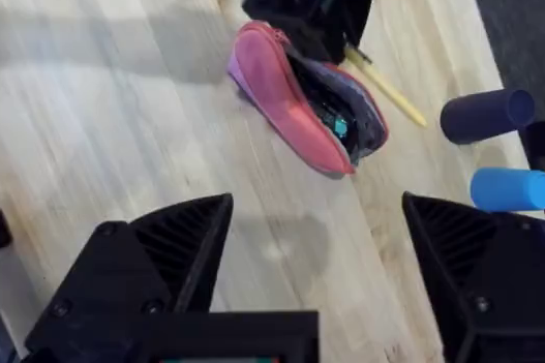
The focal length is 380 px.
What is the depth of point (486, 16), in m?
1.650
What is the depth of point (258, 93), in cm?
47.5
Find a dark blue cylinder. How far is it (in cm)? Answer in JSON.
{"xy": [481, 115], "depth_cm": 52.4}
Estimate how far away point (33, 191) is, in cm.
43.7
